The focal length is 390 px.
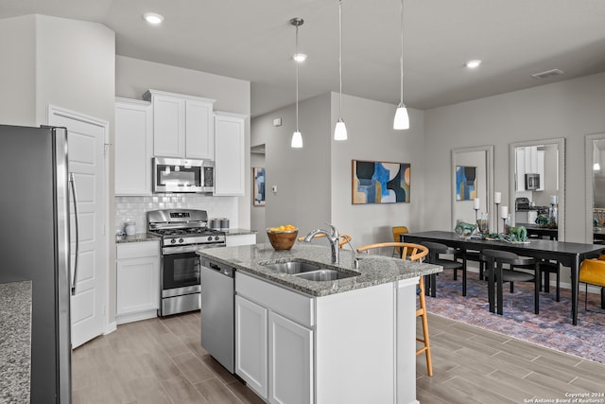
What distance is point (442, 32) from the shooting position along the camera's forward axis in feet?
12.4

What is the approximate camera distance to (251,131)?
7.87m

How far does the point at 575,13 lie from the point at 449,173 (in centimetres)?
368

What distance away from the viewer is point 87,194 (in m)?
3.41

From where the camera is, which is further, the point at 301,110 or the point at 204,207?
the point at 301,110

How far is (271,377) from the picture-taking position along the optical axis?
7.43 ft

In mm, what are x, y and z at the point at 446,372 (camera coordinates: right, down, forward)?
(1062, 1253, 2885)

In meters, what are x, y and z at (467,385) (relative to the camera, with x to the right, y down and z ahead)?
(1.13, 1.26, 2.69)

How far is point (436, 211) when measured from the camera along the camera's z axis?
7078 millimetres

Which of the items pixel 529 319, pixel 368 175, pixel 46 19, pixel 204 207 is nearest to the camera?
pixel 46 19

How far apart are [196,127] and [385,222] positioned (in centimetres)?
362

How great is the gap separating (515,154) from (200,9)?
4.95m

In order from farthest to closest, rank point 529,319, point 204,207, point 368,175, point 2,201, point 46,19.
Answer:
point 368,175 → point 204,207 → point 529,319 → point 46,19 → point 2,201

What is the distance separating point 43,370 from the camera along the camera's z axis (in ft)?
6.57

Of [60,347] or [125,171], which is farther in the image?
[125,171]

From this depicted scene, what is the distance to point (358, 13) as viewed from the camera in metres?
3.40

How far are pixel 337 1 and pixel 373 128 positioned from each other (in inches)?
135

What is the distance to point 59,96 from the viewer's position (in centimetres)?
319

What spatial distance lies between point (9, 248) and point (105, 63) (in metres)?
2.33

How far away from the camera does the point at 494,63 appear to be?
466 cm

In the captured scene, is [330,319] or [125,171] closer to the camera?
[330,319]

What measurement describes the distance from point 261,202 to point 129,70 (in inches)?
209

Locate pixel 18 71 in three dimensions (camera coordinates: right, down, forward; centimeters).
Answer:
(-220, -101, 304)
